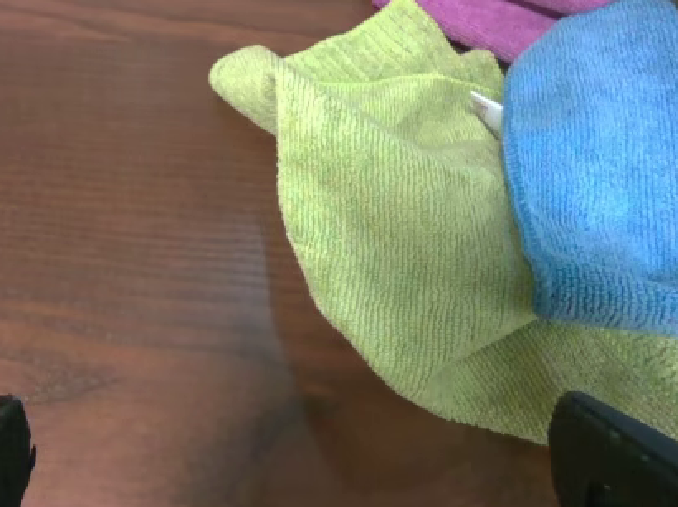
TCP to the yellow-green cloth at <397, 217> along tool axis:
8.4 cm
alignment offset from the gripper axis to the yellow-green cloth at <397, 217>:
3.6 cm right, 0.8 cm up
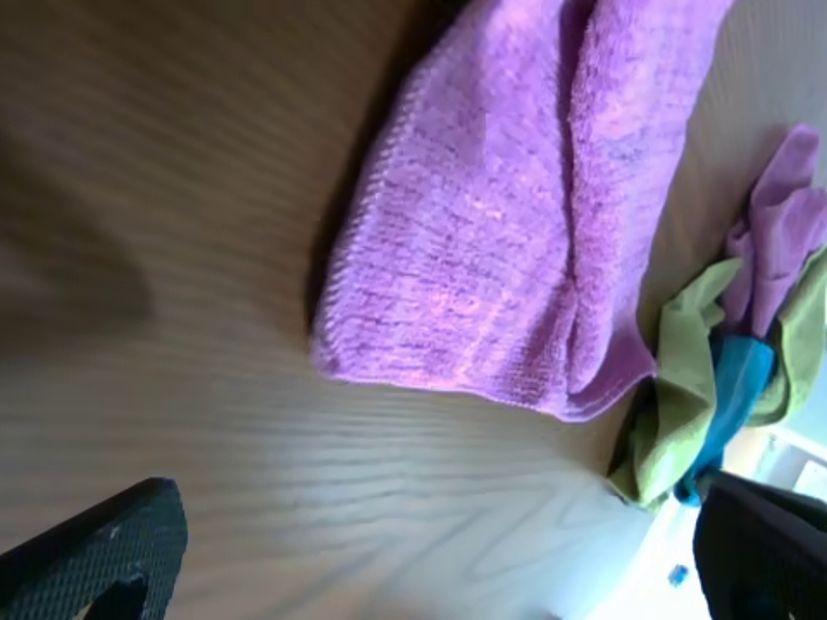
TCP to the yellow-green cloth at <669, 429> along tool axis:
26.9 cm
